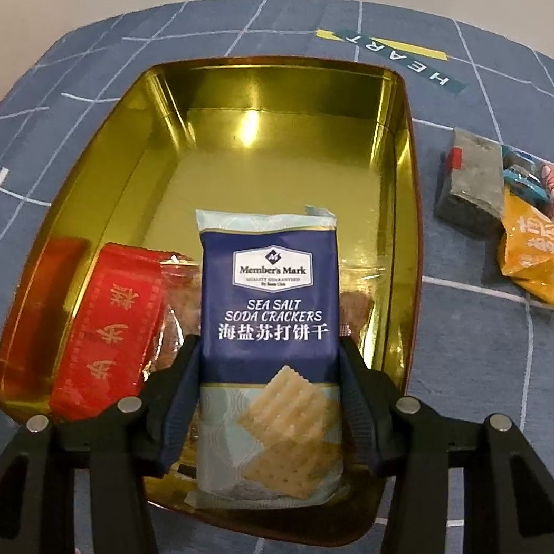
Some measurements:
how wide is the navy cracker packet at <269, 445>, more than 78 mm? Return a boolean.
False
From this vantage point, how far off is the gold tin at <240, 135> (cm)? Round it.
Roughly 21 cm
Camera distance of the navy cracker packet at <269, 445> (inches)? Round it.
Roughly 4 in
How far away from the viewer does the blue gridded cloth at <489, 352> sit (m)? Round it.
Roughly 0.13 m
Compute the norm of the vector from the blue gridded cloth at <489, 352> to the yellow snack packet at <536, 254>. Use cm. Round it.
Roughly 6 cm
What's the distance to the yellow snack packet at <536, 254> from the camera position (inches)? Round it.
Roughly 5 in
